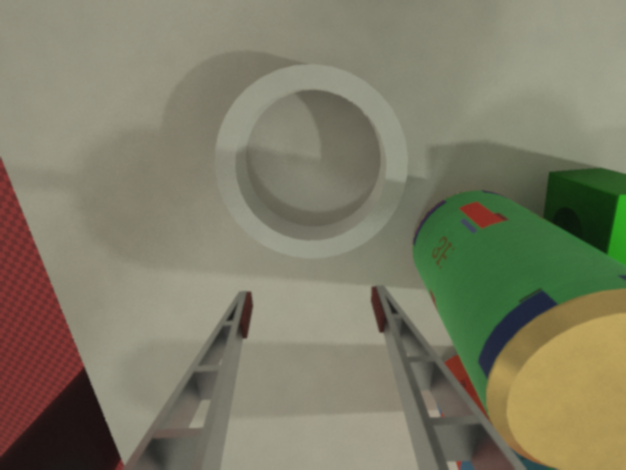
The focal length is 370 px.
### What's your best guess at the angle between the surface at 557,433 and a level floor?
0 deg

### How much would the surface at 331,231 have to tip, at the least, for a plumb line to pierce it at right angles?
90 deg

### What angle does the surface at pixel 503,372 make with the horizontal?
45 deg

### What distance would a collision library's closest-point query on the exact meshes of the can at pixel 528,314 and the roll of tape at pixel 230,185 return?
22 millimeters

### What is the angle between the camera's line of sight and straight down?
20 deg

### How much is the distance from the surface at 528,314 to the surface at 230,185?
143 millimeters

